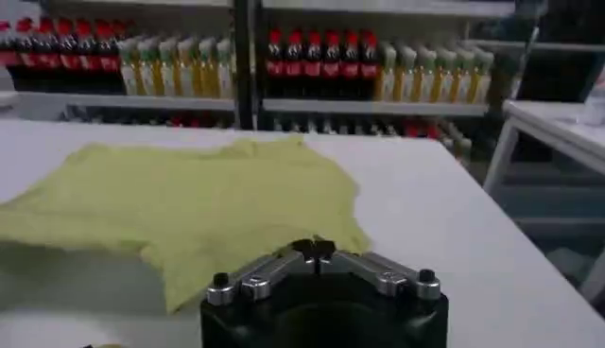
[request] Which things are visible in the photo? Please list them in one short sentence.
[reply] A garment, a table, a gripper, and shelves of bottled drinks are visible.
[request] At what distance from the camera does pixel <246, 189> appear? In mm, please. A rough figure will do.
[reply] 516
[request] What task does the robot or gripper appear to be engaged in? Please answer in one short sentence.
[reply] It appears to be handling or folding a garment laid out on a table.
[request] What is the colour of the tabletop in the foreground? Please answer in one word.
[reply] White
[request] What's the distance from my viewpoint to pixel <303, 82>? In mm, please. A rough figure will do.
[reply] 1212
